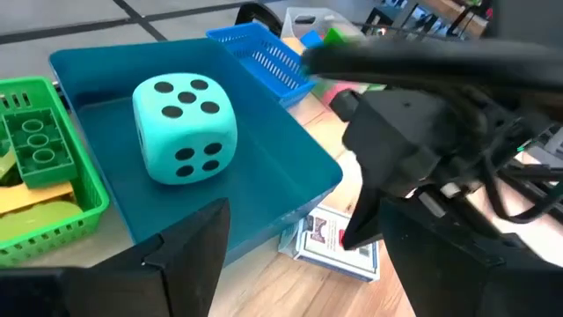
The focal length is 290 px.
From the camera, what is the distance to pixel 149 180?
0.958 ft

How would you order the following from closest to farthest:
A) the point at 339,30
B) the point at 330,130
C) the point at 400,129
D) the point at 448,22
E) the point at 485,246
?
the point at 485,246 → the point at 400,129 → the point at 330,130 → the point at 339,30 → the point at 448,22

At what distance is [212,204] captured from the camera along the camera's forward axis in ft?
0.321

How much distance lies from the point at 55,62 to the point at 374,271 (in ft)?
1.223

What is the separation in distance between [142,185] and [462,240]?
11.22 inches

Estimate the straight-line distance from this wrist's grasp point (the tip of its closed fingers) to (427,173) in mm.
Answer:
68

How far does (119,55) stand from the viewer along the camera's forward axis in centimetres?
31.0

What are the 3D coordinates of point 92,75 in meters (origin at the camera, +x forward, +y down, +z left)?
(0.301, -0.092, 0.203)

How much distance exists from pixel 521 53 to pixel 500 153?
9.0 centimetres

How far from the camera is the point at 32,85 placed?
0.832 ft

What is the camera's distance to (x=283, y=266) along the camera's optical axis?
0.285 m

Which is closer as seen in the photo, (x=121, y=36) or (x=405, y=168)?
(x=405, y=168)

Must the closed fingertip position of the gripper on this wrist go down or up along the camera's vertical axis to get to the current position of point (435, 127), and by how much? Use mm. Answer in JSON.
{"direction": "up", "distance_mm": 36}

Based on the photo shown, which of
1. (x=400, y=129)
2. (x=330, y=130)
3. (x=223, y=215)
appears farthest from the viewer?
(x=330, y=130)

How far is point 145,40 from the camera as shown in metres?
1.816

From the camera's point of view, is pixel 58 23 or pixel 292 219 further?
pixel 58 23

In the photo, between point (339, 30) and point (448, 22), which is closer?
point (339, 30)

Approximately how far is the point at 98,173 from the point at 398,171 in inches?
8.57

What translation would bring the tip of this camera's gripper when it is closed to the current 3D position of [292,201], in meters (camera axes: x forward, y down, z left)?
(0.231, 0.029, -0.001)

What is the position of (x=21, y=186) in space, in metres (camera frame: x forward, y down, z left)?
(0.215, 0.019, 0.199)

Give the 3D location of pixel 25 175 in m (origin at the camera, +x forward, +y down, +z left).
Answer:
(0.200, 0.010, 0.183)

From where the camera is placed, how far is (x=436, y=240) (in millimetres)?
73

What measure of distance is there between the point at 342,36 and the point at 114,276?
1.872ft

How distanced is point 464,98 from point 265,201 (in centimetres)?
22.8

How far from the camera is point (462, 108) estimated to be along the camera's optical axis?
149 millimetres

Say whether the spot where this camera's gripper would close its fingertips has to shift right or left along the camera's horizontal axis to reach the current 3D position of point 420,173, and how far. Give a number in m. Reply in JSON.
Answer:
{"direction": "right", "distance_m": 0.057}

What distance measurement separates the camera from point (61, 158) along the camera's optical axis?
0.223 meters
